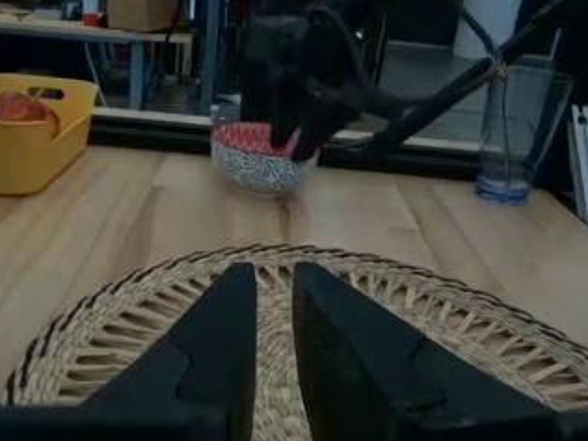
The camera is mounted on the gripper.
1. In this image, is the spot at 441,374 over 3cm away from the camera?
Yep
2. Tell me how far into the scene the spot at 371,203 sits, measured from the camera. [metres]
0.689m
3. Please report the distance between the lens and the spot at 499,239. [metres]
0.640m
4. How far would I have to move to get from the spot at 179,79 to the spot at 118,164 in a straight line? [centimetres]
252.3cm
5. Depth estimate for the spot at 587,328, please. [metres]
0.499m
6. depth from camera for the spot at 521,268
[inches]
22.9in
